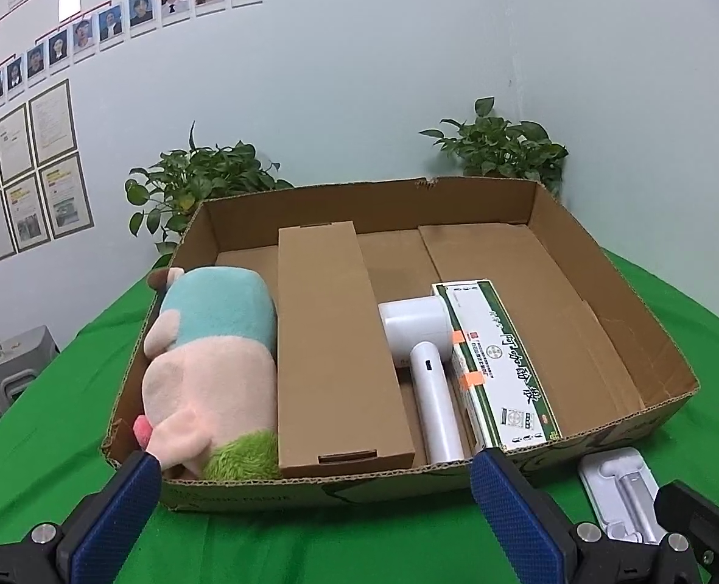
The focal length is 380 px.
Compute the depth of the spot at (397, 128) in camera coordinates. 1248mm
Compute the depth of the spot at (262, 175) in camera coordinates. 1256mm
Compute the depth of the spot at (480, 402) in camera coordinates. 293mm
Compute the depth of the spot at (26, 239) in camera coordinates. 1218mm
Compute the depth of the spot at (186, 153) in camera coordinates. 1188mm
